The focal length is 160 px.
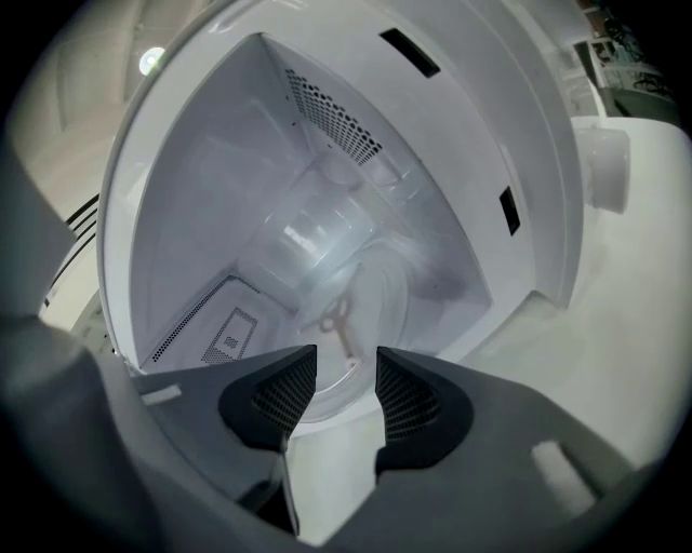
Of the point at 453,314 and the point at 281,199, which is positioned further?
the point at 281,199

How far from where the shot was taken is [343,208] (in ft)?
1.048

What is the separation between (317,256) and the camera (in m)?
0.360

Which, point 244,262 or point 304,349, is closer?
point 304,349

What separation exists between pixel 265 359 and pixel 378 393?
0.074 m

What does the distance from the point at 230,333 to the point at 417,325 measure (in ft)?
0.977

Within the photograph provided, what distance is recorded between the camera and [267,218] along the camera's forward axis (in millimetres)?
303

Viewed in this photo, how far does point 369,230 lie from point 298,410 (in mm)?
318

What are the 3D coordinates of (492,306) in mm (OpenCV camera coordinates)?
(96, 21, 87)

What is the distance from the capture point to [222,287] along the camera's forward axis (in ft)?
0.932

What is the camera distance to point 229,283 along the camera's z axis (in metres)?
0.303

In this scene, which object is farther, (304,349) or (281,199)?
(281,199)

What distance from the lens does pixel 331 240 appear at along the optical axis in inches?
13.67

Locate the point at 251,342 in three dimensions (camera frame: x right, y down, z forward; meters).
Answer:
(-0.177, 0.128, 0.266)

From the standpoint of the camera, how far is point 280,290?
1.223 ft

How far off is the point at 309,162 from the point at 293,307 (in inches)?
12.43

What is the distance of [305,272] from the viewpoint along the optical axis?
37.3 centimetres
